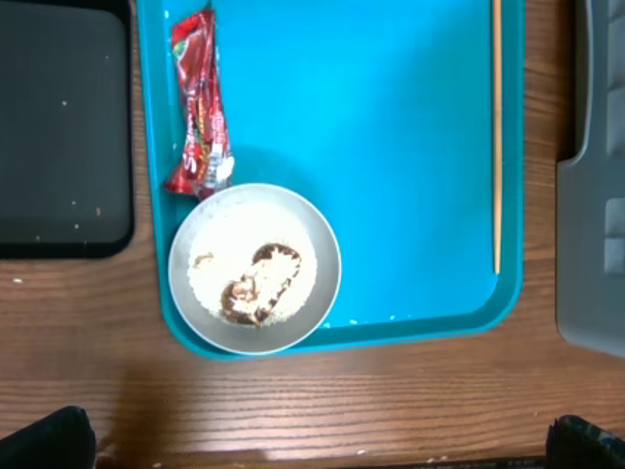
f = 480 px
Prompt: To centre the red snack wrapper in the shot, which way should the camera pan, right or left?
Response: Left.

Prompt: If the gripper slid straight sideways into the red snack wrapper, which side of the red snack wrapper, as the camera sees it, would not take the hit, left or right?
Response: Left.

